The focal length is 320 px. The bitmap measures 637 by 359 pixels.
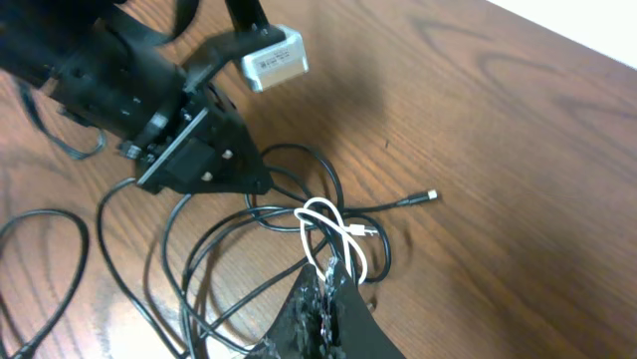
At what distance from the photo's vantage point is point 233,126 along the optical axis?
7.76 inches

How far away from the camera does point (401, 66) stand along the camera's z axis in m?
0.386

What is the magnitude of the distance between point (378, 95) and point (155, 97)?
25.4cm

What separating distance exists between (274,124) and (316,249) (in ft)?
0.483

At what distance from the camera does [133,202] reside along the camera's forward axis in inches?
12.78

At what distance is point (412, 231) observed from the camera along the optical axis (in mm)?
301

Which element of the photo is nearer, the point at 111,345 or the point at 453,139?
the point at 111,345

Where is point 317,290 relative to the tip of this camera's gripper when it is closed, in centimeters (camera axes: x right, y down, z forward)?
(0.1, -0.8, -1.9)

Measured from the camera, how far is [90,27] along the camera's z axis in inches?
6.21

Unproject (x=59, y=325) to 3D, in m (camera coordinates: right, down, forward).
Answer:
(-0.223, 0.128, 0.278)

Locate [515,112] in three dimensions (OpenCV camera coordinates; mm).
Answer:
(220, -72, 353)

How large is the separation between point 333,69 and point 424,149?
14.5 cm

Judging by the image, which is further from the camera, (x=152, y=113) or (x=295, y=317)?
(x=152, y=113)

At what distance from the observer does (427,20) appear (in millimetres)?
419

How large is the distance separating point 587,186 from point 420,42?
24.1 centimetres

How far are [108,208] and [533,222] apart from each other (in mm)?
414

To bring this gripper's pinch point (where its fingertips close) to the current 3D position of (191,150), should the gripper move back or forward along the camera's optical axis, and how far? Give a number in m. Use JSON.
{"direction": "forward", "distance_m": 0.089}

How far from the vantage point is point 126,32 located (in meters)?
0.171

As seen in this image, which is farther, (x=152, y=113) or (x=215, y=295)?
(x=215, y=295)

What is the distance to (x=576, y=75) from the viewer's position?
371 mm

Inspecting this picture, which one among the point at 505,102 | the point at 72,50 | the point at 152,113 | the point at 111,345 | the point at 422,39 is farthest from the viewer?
the point at 422,39

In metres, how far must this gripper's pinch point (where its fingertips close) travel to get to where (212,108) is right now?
0.131

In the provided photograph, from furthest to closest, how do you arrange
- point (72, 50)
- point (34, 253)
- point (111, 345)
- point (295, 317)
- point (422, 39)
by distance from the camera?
point (422, 39), point (34, 253), point (111, 345), point (72, 50), point (295, 317)

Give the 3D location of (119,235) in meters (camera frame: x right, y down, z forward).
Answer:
(-0.189, 0.056, 0.311)

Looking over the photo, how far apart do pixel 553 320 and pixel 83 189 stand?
457 mm

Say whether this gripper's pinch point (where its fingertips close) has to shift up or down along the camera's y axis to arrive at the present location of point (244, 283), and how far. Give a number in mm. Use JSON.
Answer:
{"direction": "down", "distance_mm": 59}

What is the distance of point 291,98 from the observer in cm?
37.2
